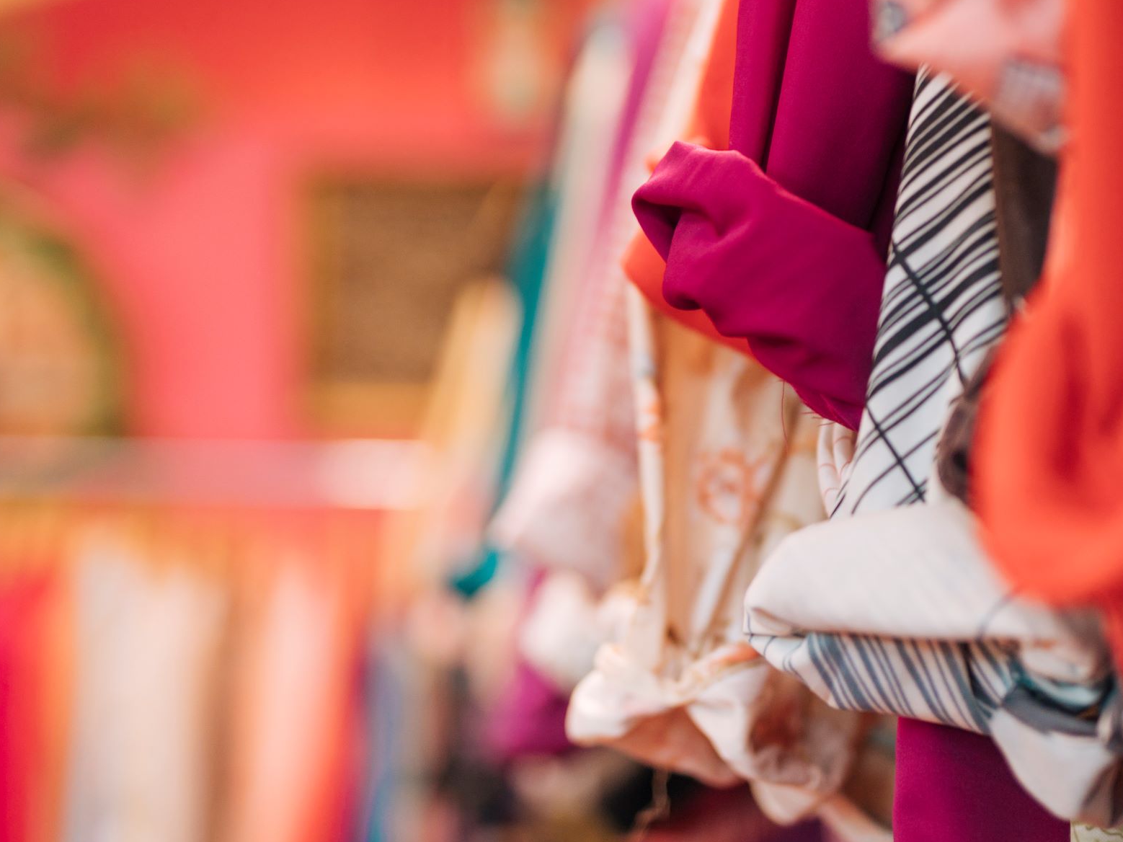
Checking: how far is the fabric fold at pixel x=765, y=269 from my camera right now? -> 98.0 cm.
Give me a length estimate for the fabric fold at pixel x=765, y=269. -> 15.9 cm.
